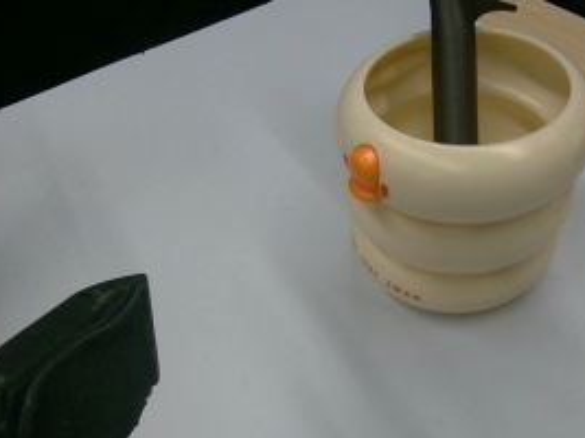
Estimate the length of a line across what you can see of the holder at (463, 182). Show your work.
True size: about 12.3 cm
Edge pixels: (399, 298), (502, 31)
Size in pixels = sqrt((502 - 399)^2 + (298 - 31)^2) = 286 px
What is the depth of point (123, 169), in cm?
33.1
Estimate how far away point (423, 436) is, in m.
0.200
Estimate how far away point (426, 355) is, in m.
0.222
